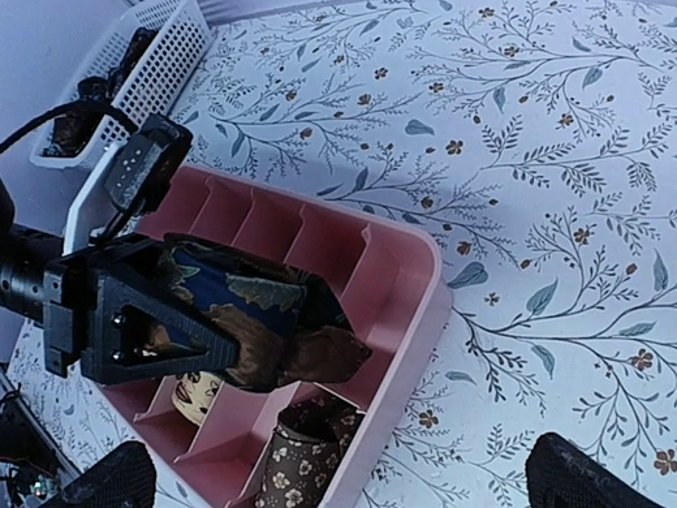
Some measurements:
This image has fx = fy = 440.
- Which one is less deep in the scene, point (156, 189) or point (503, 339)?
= point (156, 189)
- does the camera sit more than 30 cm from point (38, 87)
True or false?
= True.
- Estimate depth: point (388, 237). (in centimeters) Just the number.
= 30.2
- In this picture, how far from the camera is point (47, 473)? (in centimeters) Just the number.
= 45.1
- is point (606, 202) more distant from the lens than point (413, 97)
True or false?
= False.
